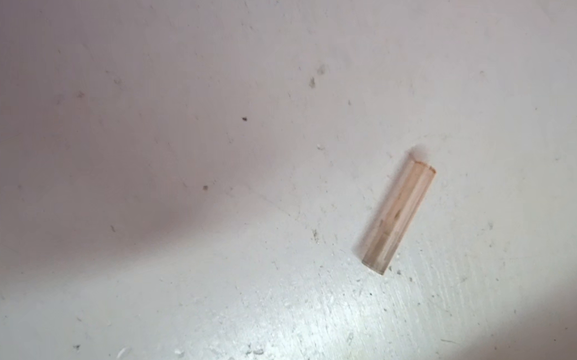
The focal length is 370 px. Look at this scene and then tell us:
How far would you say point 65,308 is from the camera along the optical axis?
0.422ft

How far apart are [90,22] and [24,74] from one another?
25mm

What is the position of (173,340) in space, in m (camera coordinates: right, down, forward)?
(-0.044, 0.059, 0.139)

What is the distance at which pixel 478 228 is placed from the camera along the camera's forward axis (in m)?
0.17

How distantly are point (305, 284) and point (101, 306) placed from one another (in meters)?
0.08

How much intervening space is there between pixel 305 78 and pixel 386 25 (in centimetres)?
3.7

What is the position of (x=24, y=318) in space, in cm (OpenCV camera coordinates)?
(-9.0, 4.5, 12.6)

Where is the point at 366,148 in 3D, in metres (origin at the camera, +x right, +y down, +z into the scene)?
(0.032, -0.011, 0.151)

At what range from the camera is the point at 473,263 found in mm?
171

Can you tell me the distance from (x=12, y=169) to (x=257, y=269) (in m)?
0.09

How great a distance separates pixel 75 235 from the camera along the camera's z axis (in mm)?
128

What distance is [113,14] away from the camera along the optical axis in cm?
12.5

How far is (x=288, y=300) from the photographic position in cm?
14.9

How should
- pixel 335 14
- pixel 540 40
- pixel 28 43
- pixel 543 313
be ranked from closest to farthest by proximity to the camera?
1. pixel 28 43
2. pixel 335 14
3. pixel 540 40
4. pixel 543 313

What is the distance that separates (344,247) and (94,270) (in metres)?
0.10

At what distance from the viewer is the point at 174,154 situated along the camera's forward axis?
0.13 m

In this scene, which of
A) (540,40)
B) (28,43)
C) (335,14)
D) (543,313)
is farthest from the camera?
(543,313)

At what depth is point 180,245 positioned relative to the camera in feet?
0.45

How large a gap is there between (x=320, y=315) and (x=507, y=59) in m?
0.13

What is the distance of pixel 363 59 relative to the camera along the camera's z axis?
0.15m

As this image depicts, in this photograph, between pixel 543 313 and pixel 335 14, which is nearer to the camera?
pixel 335 14

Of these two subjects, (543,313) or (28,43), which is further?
(543,313)

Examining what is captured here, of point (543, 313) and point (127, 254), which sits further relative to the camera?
point (543, 313)
